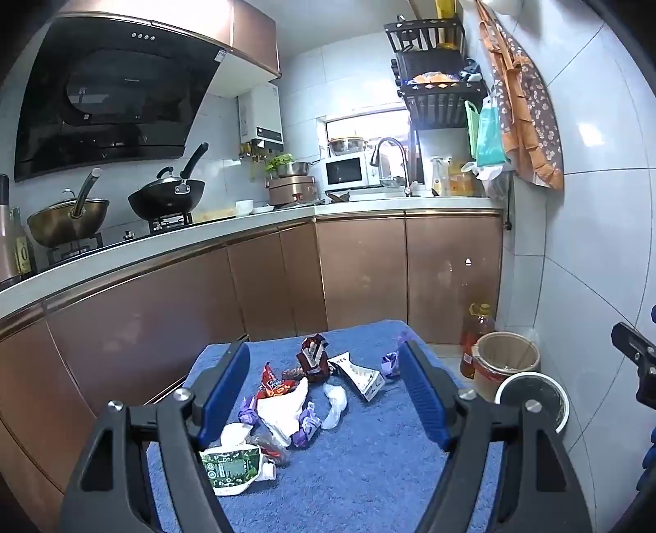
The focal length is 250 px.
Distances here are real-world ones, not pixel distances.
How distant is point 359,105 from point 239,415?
1.833 metres

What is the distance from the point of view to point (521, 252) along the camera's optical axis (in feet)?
2.365

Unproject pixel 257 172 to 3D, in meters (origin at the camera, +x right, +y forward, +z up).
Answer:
(-0.469, 1.616, 0.719)

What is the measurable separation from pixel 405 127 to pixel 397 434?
177.3cm

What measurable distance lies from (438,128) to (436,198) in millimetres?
735

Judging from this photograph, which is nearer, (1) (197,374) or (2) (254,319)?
(1) (197,374)

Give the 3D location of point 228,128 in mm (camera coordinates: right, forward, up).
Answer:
(-612, 1323, 934)

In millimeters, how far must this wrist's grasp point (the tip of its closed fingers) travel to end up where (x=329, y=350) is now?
483

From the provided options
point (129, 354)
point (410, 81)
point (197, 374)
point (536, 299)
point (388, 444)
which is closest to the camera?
point (388, 444)

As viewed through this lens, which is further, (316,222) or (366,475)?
(316,222)

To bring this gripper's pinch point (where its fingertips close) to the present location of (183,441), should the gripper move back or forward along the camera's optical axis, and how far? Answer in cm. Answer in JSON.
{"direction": "back", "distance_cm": 7.9}

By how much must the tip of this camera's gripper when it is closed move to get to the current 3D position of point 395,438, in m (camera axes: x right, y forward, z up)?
(0.109, 0.186, -0.216)

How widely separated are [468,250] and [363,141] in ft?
3.612

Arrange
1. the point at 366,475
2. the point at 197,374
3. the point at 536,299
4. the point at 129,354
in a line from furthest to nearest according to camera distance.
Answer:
the point at 536,299 → the point at 197,374 → the point at 129,354 → the point at 366,475

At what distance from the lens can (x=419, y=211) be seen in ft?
3.330

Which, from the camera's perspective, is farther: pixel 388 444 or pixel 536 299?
pixel 536 299

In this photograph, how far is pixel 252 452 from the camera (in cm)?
27.7

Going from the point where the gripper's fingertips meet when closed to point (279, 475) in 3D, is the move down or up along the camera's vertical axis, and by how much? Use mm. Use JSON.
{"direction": "down", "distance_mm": 251}

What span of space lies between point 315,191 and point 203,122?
0.869 meters

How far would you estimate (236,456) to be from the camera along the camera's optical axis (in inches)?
10.97

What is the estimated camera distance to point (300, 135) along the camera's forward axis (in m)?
1.677

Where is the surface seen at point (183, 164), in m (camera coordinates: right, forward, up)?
(-0.741, 1.082, 0.587)

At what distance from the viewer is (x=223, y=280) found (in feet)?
2.367

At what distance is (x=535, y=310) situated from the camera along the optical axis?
2.432 ft

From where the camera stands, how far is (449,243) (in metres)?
0.997

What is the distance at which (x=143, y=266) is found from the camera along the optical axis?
46.5 cm

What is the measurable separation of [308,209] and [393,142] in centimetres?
67.0
